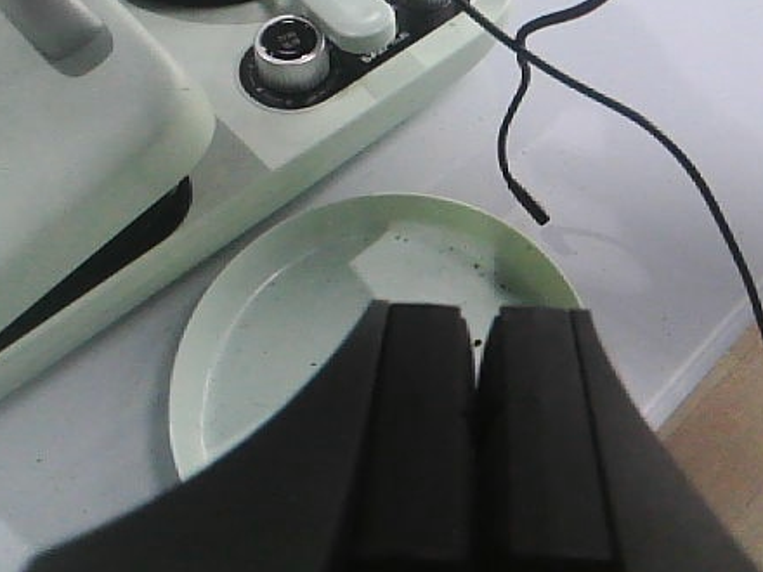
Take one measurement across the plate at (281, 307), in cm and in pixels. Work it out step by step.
Actual size ≈ 16.6 cm
Opposite edges: (173, 376), (510, 229)
Size in pixels = √((510 - 173)² + (376 - 229)²) = 368 px
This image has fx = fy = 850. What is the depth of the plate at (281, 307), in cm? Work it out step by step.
Depth = focal length · actual size / size in pixels = 850 · 16.6 / 368 = 38.3 cm
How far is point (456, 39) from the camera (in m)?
0.43
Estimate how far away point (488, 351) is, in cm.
10.8
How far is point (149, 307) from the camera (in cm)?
40.2
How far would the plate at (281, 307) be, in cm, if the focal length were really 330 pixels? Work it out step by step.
Depth = focal length · actual size / size in pixels = 330 · 16.6 / 368 = 14.9 cm
